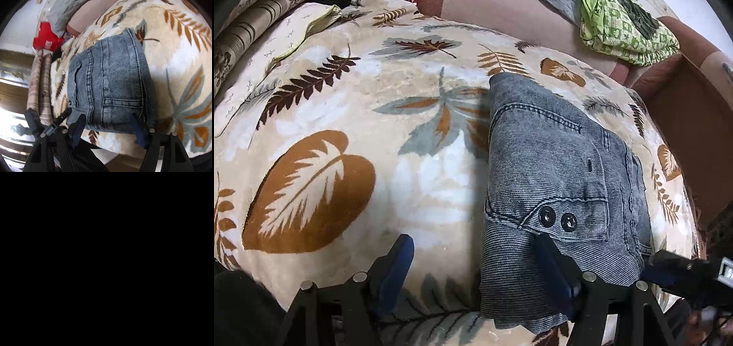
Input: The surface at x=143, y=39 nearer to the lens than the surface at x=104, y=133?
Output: yes
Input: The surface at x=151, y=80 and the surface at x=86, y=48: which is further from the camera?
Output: the surface at x=86, y=48
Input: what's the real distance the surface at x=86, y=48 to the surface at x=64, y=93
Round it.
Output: 10 in
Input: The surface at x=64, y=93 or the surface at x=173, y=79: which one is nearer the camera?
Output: the surface at x=173, y=79
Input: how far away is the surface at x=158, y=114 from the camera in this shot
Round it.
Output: 4 in
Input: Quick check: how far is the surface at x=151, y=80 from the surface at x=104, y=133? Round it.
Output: 5 in
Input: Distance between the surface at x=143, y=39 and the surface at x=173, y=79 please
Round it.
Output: 4 in
